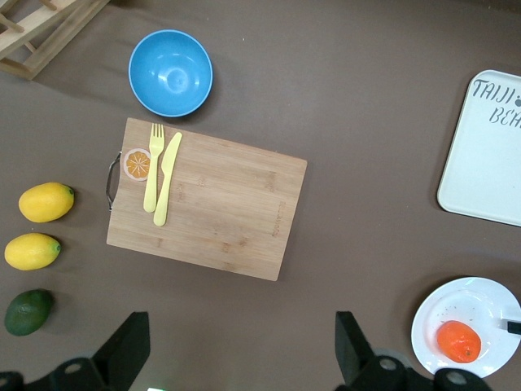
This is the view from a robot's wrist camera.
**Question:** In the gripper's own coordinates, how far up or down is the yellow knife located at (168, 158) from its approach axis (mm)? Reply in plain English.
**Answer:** For the arm to point straight at the yellow knife located at (168, 158), its up/down shift in the tool frame is 99 millimeters up.

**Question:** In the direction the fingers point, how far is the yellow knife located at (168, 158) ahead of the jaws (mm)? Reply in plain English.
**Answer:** In the pointing direction, the distance still to close between the jaws and the yellow knife located at (168, 158) is 409 millimeters.

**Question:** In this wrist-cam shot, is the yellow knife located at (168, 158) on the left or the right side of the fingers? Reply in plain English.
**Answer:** The side of the gripper that the yellow knife located at (168, 158) is on is the left.

